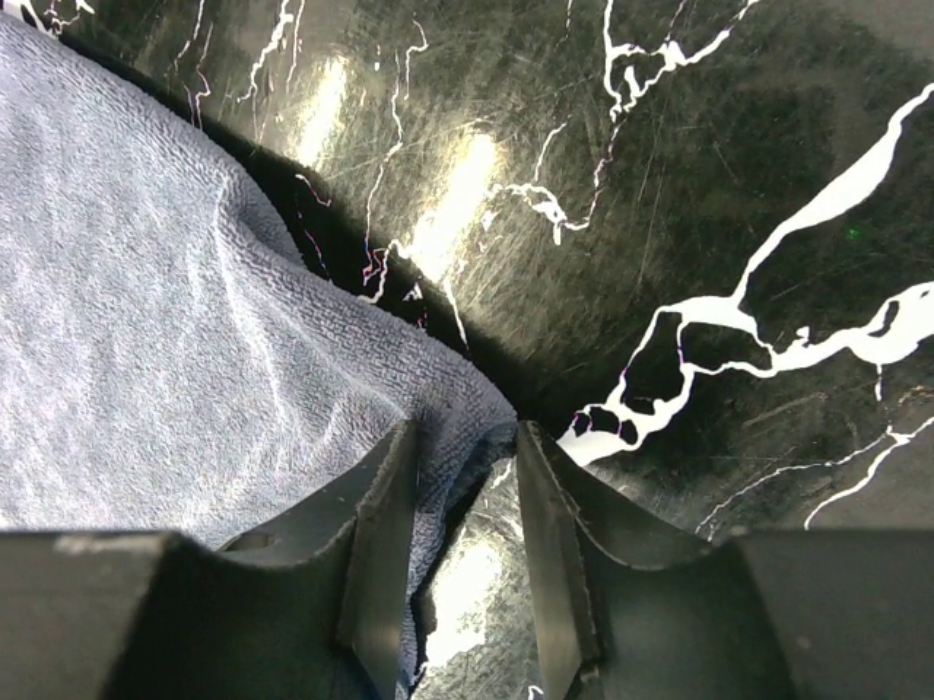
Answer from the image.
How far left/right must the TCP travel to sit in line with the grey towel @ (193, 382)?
93mm to the left
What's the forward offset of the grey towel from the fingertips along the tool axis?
~36mm
